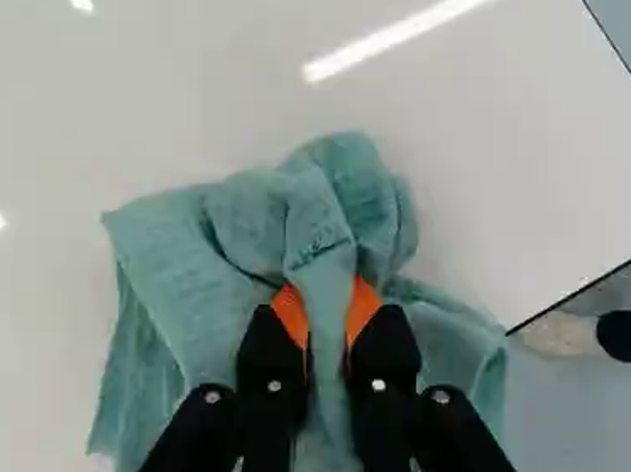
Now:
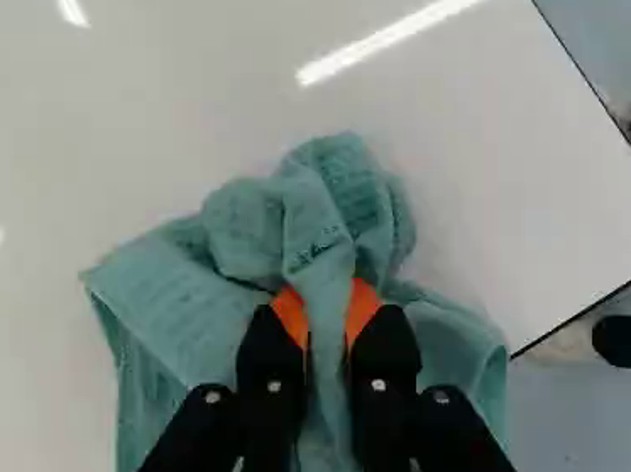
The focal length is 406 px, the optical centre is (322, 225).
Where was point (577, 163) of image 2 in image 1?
[604, 129]
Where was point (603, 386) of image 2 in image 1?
[605, 382]
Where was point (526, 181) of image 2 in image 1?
[554, 145]
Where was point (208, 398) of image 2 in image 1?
on the gripper
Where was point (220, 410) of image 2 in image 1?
on the gripper
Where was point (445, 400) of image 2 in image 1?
on the gripper
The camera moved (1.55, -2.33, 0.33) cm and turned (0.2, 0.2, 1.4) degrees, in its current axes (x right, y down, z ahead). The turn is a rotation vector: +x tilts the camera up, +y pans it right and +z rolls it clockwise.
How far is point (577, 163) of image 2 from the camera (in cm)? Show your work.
In image 1: (604, 129)
Lens distortion: small
Without the rotation = (604, 129) rotated by (-0.2, -0.2, -1.4) degrees = (599, 124)
Shift in y = 124 - 163 = -39 px
Pixels from centre = 124 - 225 = -101 px
Depth = (focal length · move down - pixels from centre · move ahead) / shift = (406 · (-2.33) - (-101) · 0.33) / (-39) = (-945.98 - (-33.33)) / (-39) = -912.65 / (-39) = 23.4 cm
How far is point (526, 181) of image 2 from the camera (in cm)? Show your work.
In image 1: (554, 145)
Lens distortion: small
Without the rotation = (554, 145) rotated by (-0.2, -0.2, -1.4) degrees = (550, 141)
Shift in y = 141 - 181 = -40 px
Pixels from centre = 141 - 225 = -84 px
Depth = (focal length · move down - pixels from centre · move ahead) / shift = (406 · (-2.33) - (-84) · 0.33) / (-40) = (-945.98 - (-27.72)) / (-40) = -918.26 / (-40) = 23.0 cm
